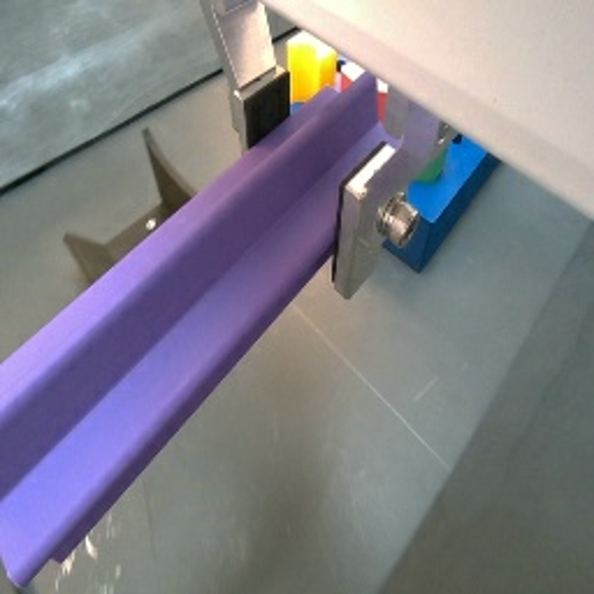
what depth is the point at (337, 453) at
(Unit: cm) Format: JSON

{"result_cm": 27.0}

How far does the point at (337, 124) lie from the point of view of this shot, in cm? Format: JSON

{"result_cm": 14.8}

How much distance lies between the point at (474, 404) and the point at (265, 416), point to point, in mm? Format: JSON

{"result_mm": 166}

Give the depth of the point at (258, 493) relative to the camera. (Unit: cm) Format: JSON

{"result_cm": 25.8}

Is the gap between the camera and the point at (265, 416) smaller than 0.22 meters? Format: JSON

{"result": false}

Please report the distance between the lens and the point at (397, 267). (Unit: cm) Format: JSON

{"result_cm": 35.7}

